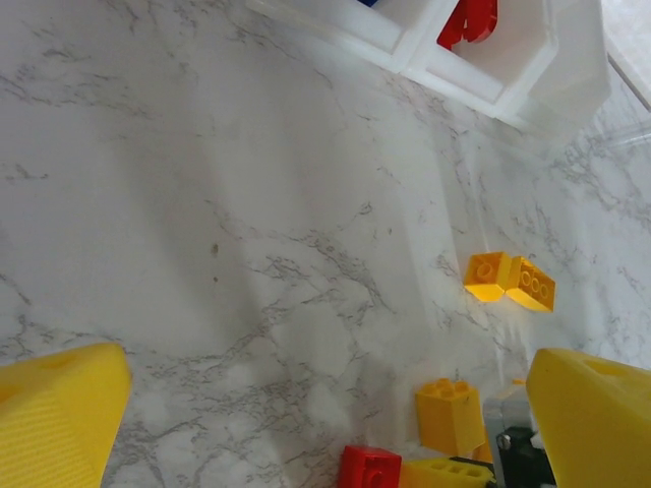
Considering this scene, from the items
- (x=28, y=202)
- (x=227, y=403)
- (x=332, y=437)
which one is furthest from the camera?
(x=332, y=437)

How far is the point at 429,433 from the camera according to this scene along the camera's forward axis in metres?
0.28

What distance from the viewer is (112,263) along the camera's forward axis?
7.48 inches

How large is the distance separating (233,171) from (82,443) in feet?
0.57

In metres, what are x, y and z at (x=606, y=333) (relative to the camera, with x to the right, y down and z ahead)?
(0.350, 0.114, 0.488)

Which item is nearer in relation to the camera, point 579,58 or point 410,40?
point 410,40

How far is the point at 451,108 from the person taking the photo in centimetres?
36.5

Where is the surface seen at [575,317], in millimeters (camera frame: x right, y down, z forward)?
(284, 85, 446)

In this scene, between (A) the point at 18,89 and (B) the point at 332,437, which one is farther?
(B) the point at 332,437

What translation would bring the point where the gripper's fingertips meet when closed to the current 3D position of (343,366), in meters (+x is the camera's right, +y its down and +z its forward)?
(0.011, 0.051, 0.163)

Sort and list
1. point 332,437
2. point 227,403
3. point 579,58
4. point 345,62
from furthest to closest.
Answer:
point 579,58
point 345,62
point 332,437
point 227,403

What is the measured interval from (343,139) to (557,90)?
0.939ft

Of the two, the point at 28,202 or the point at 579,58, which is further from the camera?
the point at 579,58

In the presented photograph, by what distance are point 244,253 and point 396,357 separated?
135mm

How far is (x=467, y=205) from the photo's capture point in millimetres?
358

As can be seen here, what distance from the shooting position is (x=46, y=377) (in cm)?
7.4

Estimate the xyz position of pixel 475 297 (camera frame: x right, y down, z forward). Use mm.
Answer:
(132, 48, 347)

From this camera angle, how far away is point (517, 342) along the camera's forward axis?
0.37m

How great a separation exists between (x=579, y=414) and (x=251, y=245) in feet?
0.60

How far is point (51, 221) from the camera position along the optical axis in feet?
0.58

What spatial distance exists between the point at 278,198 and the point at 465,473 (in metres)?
0.20

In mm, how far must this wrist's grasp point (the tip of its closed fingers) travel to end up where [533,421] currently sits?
116

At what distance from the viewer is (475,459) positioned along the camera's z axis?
11.18 inches

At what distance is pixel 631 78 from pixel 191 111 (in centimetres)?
79.2

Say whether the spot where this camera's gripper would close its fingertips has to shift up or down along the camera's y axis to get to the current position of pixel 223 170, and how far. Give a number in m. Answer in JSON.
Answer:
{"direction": "up", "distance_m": 0.071}

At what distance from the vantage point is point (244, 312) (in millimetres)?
225

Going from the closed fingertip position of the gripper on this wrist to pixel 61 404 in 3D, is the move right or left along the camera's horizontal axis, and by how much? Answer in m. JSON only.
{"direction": "left", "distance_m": 0.050}
